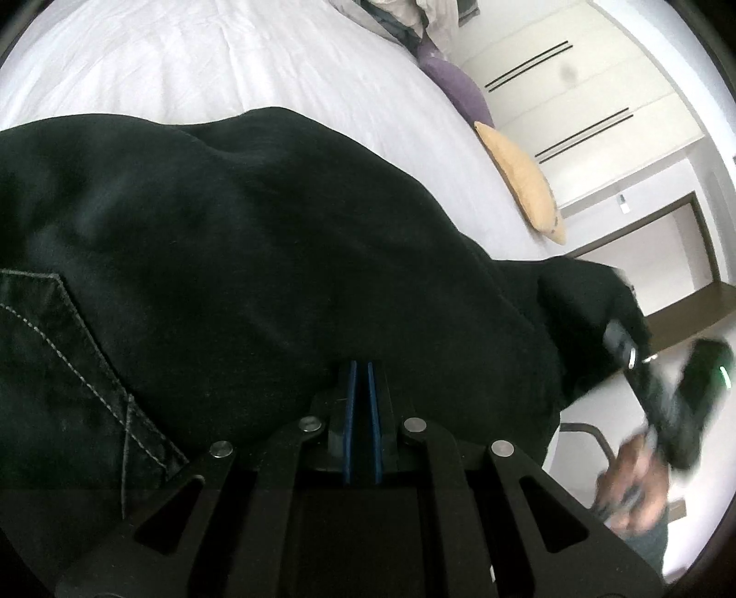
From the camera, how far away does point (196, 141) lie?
13.0 centimetres

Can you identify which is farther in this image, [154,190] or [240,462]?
[154,190]

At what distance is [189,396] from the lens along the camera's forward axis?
0.312 ft

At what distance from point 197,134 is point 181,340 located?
0.132 m

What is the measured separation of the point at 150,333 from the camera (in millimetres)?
94

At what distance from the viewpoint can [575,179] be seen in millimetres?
1635

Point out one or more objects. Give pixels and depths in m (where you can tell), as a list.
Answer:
- yellow pillow (524,178): 0.757 m
- stitched pocket (68,368)
- white bed (221,60)
- black pants (276,256)
- purple pillow (455,85): 0.762 m

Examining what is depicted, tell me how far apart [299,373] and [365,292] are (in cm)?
5.2

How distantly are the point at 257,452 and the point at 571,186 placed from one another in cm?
253.0

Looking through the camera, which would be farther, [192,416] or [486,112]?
[486,112]

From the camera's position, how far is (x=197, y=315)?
10.7 cm

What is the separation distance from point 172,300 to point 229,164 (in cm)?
8.5

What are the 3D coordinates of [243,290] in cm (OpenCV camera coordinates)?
(-5.3, -0.4, 11.7)

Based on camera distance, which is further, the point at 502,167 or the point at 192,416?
the point at 502,167

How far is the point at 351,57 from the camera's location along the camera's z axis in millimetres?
388

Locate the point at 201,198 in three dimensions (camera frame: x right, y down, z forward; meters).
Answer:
(-0.082, -0.051, 0.121)

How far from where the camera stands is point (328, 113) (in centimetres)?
25.2

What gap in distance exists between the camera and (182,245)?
0.361 feet
